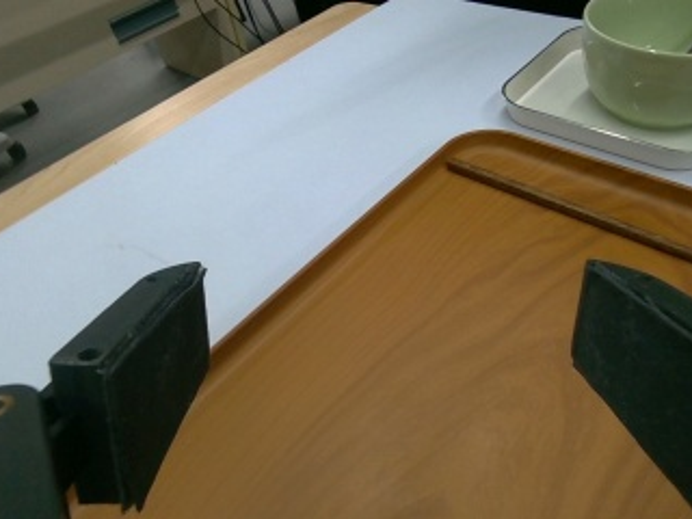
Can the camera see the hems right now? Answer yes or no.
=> No.
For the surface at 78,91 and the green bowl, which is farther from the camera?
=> surface at 78,91
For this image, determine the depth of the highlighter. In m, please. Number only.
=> Not in this picture.
